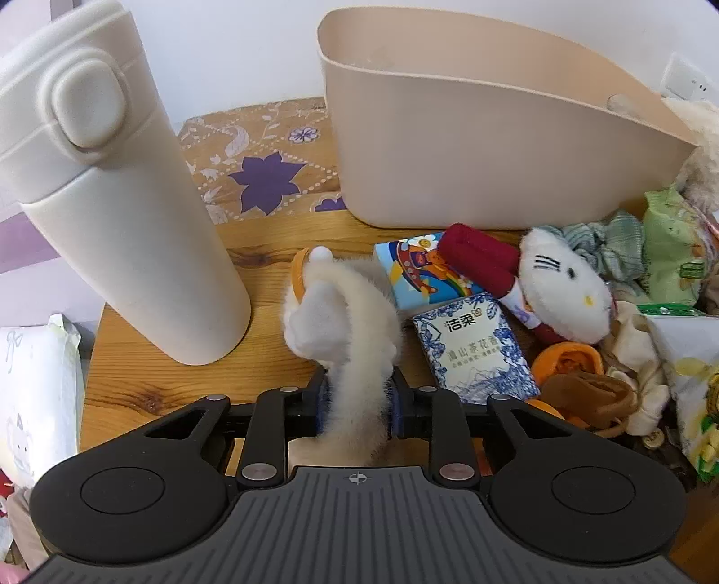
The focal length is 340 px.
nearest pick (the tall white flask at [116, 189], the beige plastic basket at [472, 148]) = the tall white flask
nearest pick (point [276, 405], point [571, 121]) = point [276, 405]
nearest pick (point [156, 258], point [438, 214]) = point [156, 258]
